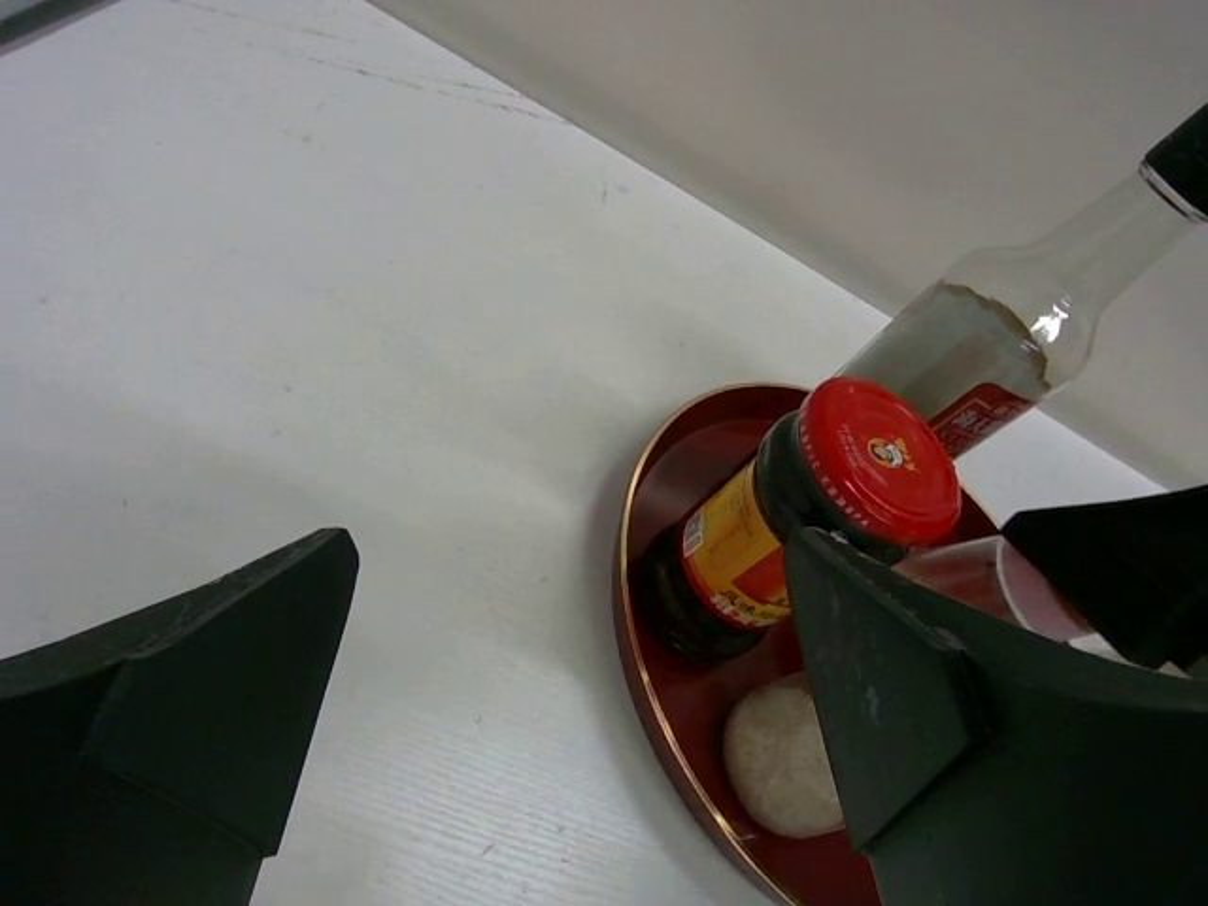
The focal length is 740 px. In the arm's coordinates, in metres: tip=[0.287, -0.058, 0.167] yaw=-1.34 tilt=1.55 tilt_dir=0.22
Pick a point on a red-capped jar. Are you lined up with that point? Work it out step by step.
Red-capped jar: pixel (854, 463)
Going straight down, the gripper lands at: (374, 754)
Offset right in the image ~ 0.110 m
Offset up in the image ~ 0.071 m
Image right, in the arm's axes = (cos(yaw), sin(yaw)) = (cos(-1.34), sin(-1.34)) = (0.229, -0.973)
Image up, in the arm's axes = (-sin(yaw), cos(yaw)) = (0.973, 0.229)
Move = offset right * image right + offset up * image up = 0.110 * (0.229, -0.973) + 0.071 * (0.973, 0.229) = (0.094, -0.091) m
New position = tip + move = (0.287, -0.058) + (0.094, -0.091) = (0.381, -0.149) m
Distance to move = sqrt(0.094**2 + (-0.091)**2) = 0.131 m
Lined up (within 0.02 m)? 0.131 >= 0.02, so no
